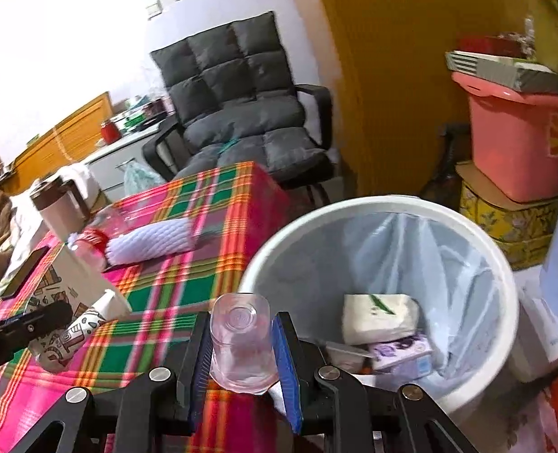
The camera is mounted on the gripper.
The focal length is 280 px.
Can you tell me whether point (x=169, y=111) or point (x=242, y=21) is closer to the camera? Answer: point (x=242, y=21)
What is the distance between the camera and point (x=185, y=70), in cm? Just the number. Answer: 76.2
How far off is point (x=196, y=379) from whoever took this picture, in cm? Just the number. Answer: 7.0
